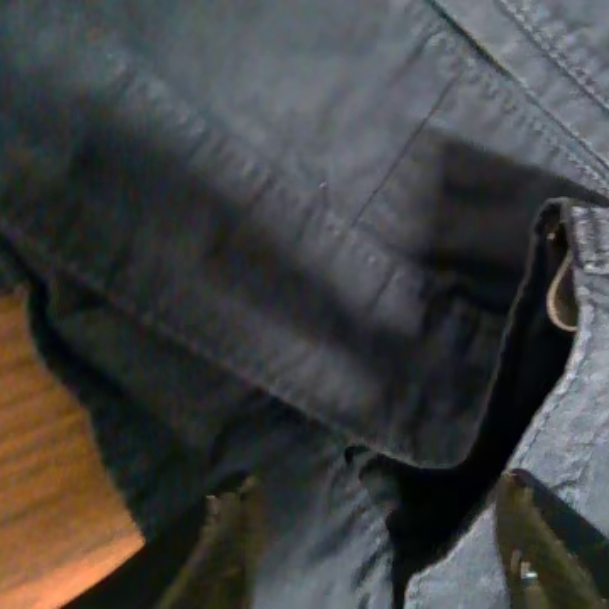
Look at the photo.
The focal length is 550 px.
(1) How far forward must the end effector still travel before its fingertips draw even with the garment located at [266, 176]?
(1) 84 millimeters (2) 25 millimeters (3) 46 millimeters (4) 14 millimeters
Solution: 3
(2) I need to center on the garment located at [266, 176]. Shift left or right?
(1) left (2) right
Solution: 1
